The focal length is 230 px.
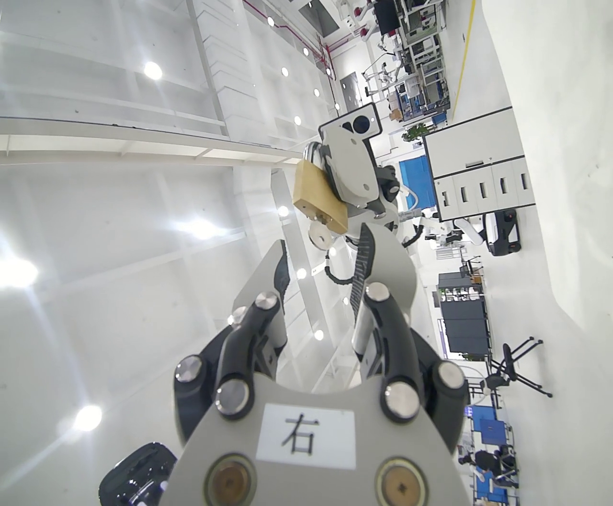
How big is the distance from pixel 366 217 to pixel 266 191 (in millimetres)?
4525

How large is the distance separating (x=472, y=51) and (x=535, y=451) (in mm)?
5531

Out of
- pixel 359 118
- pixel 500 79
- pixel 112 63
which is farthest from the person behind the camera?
pixel 112 63

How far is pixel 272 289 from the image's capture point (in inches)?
3.66

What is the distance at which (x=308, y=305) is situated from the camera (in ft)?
16.011

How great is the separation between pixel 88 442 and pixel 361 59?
363.12 inches

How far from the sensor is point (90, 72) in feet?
8.446

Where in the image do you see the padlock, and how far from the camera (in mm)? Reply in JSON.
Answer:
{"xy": [318, 196], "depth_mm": 137}

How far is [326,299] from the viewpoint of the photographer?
5.295 metres

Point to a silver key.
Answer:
(321, 236)

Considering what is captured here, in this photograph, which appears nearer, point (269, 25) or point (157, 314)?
point (157, 314)

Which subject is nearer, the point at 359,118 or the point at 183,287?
the point at 359,118

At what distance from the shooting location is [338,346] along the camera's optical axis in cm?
531.6

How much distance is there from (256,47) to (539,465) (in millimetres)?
8498

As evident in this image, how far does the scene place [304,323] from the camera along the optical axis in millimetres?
4685

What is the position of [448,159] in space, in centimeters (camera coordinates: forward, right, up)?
(178.9, 107.9, 64.9)

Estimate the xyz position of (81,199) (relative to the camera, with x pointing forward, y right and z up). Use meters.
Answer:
(2.545, -2.820, 0.510)

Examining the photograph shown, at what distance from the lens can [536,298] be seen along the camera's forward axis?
8.119 feet

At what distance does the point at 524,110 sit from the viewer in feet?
1.185
